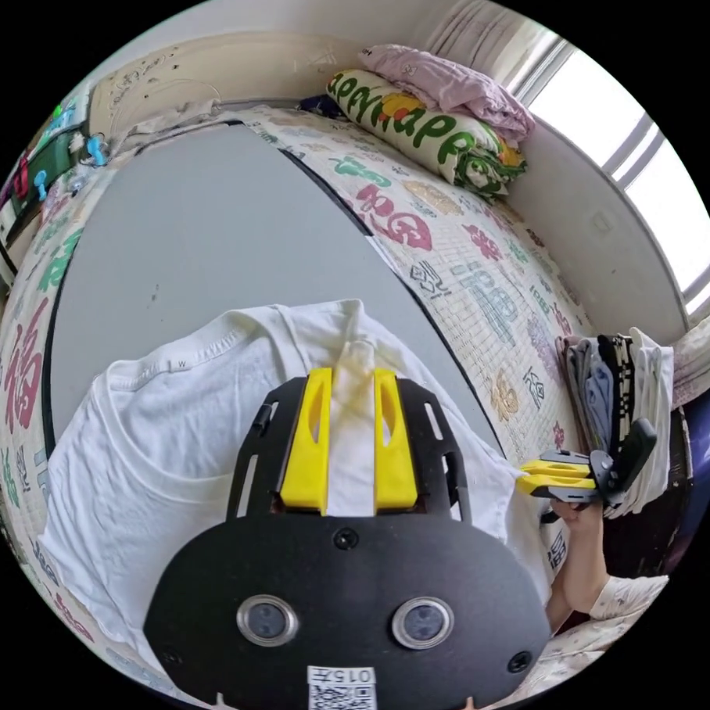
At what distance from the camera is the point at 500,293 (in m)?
0.625

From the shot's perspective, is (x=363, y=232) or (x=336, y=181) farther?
(x=336, y=181)

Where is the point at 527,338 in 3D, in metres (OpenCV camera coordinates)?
(0.552, -0.059, 0.582)

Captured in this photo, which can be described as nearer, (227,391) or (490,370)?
(227,391)

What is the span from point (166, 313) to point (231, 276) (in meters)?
0.130

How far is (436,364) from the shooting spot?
38.4cm

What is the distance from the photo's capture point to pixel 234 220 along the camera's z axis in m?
0.400

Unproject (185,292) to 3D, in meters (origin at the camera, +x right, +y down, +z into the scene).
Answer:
(-0.292, -0.113, 0.307)

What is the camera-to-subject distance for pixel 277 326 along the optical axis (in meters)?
0.312

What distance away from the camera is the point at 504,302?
61.4 centimetres

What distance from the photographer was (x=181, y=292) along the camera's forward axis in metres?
0.304

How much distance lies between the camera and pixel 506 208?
4.409ft

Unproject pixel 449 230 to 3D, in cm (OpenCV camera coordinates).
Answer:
(34.4, -45.8, 69.6)

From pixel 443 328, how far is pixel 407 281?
0.128 meters

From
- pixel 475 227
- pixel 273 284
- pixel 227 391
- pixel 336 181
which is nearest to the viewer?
pixel 227 391

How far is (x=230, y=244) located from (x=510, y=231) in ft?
5.180

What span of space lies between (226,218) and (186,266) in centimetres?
16.1

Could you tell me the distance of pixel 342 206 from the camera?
51.6 centimetres

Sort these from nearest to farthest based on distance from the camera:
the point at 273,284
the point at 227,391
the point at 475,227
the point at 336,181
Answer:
the point at 227,391 → the point at 273,284 → the point at 336,181 → the point at 475,227

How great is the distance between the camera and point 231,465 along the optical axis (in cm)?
23.4

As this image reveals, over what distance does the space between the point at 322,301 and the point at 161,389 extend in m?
0.290

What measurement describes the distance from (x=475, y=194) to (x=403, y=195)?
39.43 inches

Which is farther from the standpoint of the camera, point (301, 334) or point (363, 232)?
point (363, 232)
